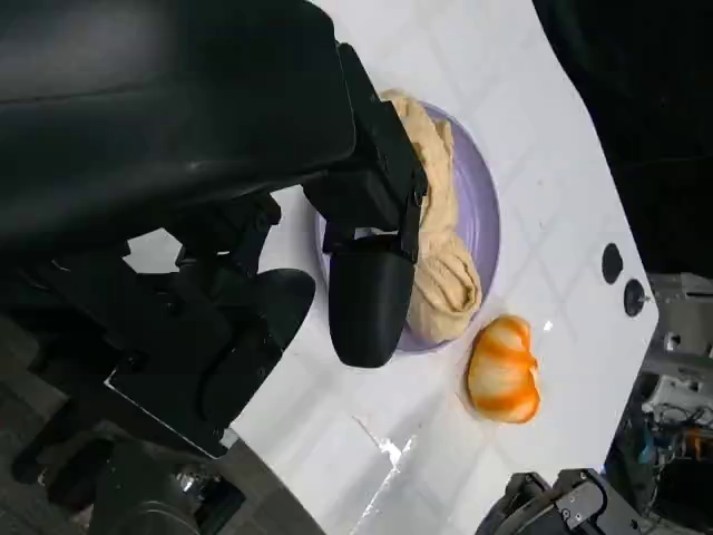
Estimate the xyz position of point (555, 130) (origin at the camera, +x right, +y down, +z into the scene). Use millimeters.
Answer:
(225, -162, 508)

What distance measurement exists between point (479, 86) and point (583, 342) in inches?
13.68

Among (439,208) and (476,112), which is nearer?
(439,208)

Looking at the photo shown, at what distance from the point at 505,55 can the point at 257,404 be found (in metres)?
0.410

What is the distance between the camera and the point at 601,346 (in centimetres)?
58.8

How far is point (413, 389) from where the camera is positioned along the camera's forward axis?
379mm

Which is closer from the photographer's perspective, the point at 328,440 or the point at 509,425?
the point at 328,440

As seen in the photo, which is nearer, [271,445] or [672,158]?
[271,445]

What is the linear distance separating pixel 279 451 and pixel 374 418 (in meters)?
0.085

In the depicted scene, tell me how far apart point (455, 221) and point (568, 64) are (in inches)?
24.35

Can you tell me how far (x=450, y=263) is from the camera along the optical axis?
0.311m

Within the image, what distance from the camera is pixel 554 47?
2.472ft

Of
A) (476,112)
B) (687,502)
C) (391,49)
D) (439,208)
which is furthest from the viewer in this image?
(687,502)

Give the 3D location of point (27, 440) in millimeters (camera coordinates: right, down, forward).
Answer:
(-651, 334, 842)

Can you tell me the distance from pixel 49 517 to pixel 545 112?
114.0cm

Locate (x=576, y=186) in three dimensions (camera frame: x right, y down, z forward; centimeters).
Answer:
(26.4, -10.2, 53.9)

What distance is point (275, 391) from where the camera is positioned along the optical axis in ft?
0.982

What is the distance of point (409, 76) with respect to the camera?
36.9 centimetres

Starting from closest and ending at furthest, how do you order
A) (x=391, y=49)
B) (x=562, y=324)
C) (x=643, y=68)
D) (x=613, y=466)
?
(x=391, y=49) → (x=562, y=324) → (x=643, y=68) → (x=613, y=466)

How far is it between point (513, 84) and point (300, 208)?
0.963 feet

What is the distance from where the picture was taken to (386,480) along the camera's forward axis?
14.27 inches

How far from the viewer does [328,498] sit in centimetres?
32.8

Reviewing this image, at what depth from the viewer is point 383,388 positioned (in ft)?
1.176
